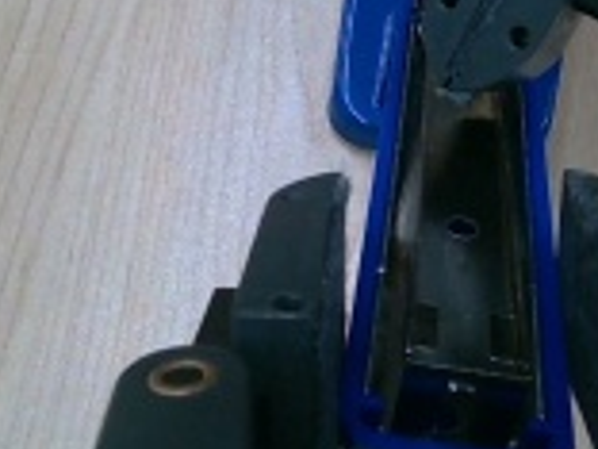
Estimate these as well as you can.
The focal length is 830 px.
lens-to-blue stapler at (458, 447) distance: 0.076 metres
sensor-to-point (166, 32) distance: 0.195 metres
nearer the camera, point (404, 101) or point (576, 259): Point (576, 259)
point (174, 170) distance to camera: 0.186 metres
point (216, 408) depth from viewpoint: 0.067 metres
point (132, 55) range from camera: 0.194 metres
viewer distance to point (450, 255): 0.091 metres
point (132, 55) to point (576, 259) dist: 0.132 metres
